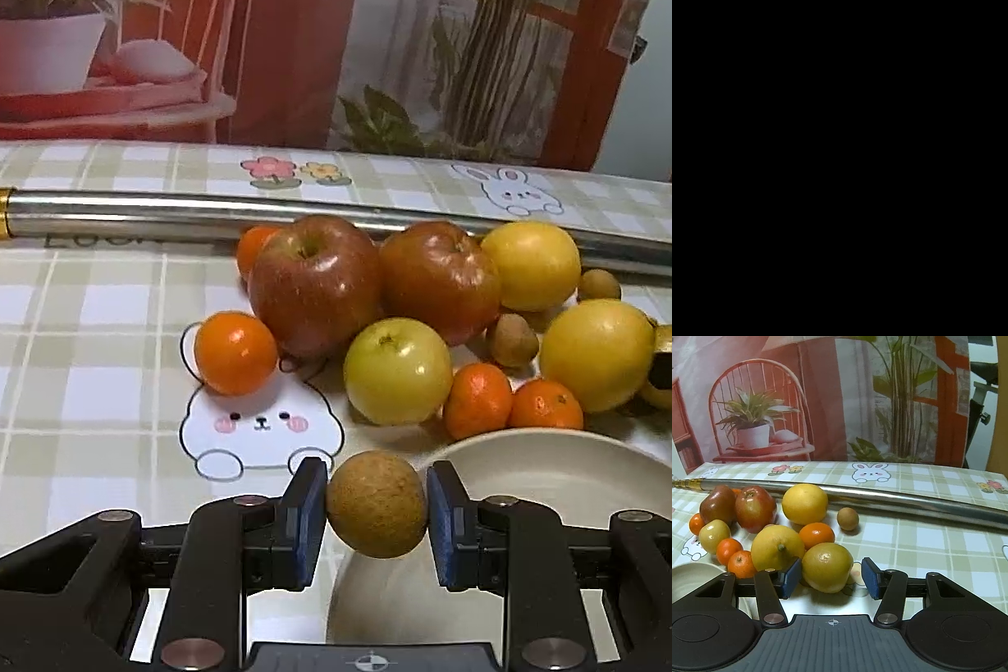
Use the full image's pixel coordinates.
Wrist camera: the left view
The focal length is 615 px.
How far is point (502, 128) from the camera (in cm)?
73.0
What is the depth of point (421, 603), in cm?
20.3
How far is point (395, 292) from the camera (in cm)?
30.0
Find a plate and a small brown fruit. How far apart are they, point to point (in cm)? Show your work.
Plate: pixel (615, 471), depth ≈ 25.0 cm
Small brown fruit: pixel (377, 505), depth ≈ 13.5 cm
Gap across the image ≈ 10.8 cm
Depth gap = 25.0 - 13.5 = 11.5 cm
Total distance = √(gap across the image² + depth gap²) = √(10.8² + 11.5²) = 15.8 cm
